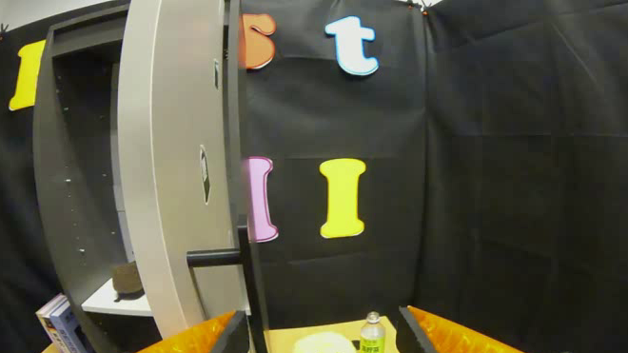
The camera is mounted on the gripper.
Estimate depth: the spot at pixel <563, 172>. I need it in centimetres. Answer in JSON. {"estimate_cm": 59.7}
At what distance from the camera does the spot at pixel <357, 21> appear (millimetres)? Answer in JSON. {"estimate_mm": 1045}
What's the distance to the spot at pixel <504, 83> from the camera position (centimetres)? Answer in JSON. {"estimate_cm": 76.1}
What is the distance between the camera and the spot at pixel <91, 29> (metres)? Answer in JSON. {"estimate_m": 0.389}
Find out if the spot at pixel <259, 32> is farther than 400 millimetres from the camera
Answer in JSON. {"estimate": true}
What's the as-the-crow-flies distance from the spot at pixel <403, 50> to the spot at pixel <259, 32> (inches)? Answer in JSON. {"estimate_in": 21.5}
